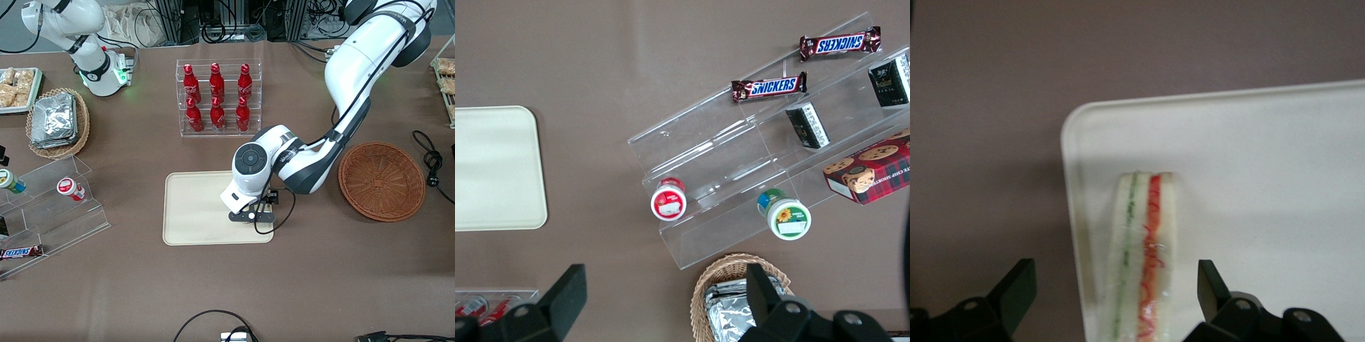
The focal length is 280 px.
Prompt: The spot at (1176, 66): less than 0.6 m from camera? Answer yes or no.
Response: Yes.

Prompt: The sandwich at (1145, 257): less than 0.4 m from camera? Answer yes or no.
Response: Yes.

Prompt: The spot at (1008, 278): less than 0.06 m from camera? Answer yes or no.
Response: No.

